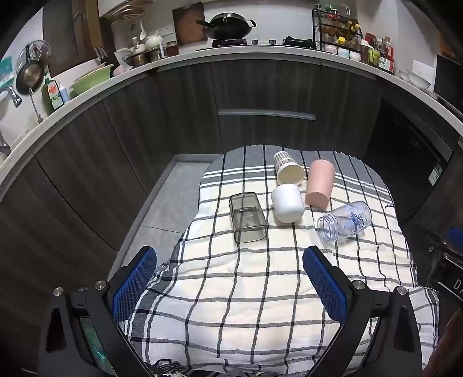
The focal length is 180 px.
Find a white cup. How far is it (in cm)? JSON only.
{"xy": [286, 199], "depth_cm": 35.3}
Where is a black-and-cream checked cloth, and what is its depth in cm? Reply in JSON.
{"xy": [225, 305], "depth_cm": 27.4}
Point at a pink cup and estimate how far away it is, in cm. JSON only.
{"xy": [320, 179], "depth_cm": 37.8}
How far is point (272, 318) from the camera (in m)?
0.25
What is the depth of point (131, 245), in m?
0.92
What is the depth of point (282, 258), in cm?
32.8
